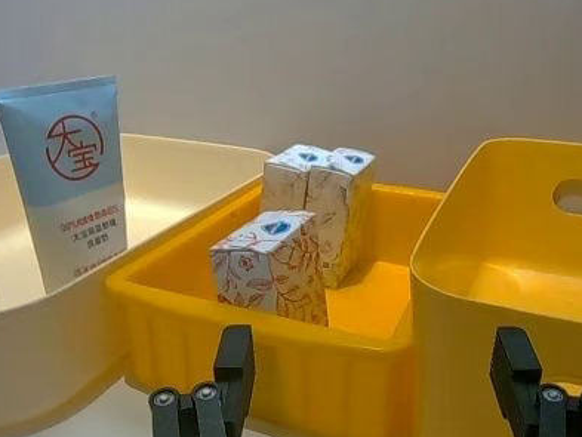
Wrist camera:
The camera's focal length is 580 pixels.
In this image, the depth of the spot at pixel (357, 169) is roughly 17.4 inches.
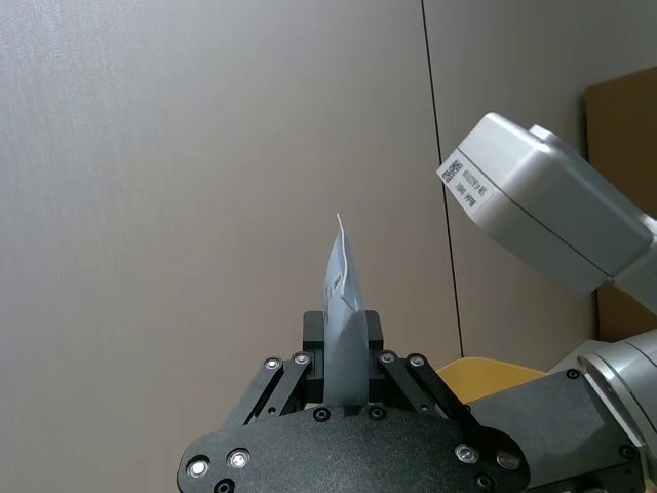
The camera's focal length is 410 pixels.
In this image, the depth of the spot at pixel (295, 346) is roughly 16.4 inches.
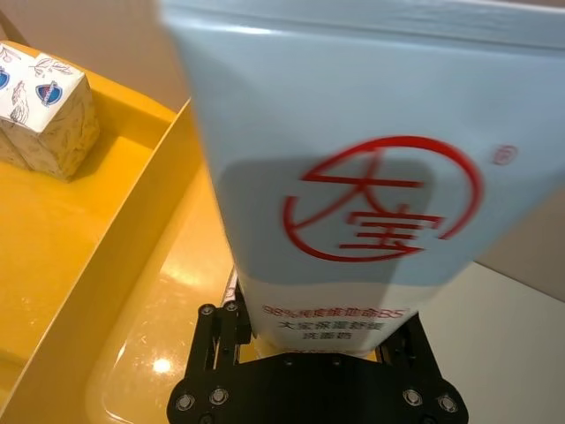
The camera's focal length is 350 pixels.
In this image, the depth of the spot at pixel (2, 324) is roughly 11.3 inches.
